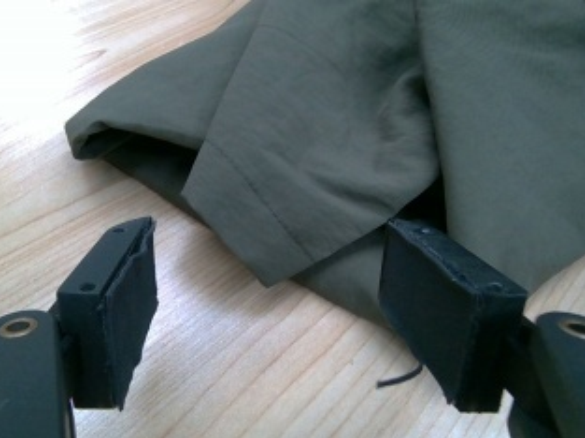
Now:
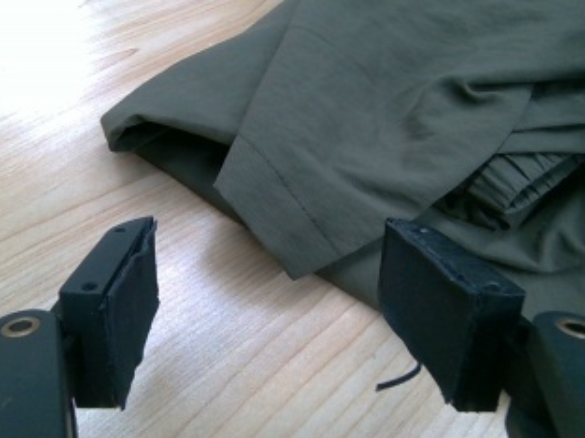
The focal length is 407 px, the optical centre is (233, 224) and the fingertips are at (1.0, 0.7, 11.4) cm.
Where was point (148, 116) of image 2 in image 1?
[111, 123]
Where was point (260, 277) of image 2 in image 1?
[234, 285]
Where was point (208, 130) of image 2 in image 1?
[175, 135]
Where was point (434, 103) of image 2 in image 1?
[405, 102]
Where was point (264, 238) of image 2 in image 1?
[234, 246]
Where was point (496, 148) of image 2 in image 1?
[463, 149]
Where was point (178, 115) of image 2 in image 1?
[143, 120]
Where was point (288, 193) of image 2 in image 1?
[258, 199]
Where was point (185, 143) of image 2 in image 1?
[153, 149]
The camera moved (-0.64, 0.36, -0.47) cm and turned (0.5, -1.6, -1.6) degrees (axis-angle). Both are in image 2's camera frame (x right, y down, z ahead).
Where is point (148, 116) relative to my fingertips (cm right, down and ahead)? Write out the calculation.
Same point in image 1: (111, 123)
Lens distortion: small
Without the rotation = (111, 123) rotated by (-0.5, 1.6, 1.6) degrees = (126, 124)
Shift in x = 126 − 148 = -22 px
Pixels from centre = 126 − 233 = -107 px
Depth = (focal length × move right − pixels from centre × move ahead) ÷ shift = (407 × (-0.64) − (-107) × (-0.47)) ÷ (-22) = (-260.48 − 50.29) ÷ (-22) = -310.77 ÷ (-22) = 14.1 cm
Right of the camera = (x − centre x) × depth ÷ focal length = (148 − 233) × 14.1 ÷ 407 = -2.9 cm
Down from the camera = (y − centre y) × depth ÷ focal length = (116 − 224) × 14.1 ÷ 407 = -3.7 cm
From the fingertips = (right, down, depth) − fingertips = (-2.9, -3.7, 14.1) − (1.0, 0.7, 11.4) = (-3.9, -4.4, 2.7) cm
Between the fingers? no
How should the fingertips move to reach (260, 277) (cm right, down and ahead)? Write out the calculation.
Same point in image 1: (234, 285)
Lens distortion: small
Without the rotation = (234, 285) rotated by (-0.5, 1.6, 1.6) degrees = (244, 289)
Shift in x = 244 − 260 = -16 px
Pixels from centre = 244 − 233 = 11 px
Depth = (focal length × move right − pixels from centre × move ahead) ÷ shift = (407 × (-0.64) − 11 × (-0.47)) ÷ (-16) = (-260.48 − (-5.17)) ÷ (-16) = -255.31 ÷ (-16) = 16.0 cm
Right of the camera = (x − centre x) × depth ÷ focal length = (260 − 233) × 16.0 ÷ 407 = 1.1 cm
Down from the camera = (y − centre y) × depth ÷ focal length = (277 − 224) × 16.0 ÷ 407 = 2.1 cm
From the fingertips = (right, down, depth) − fingertips = (1.1, 2.1, 16.0) − (1.0, 0.7, 11.4) = (0.1, 1.4, 4.6) cm
Between the fingers? no
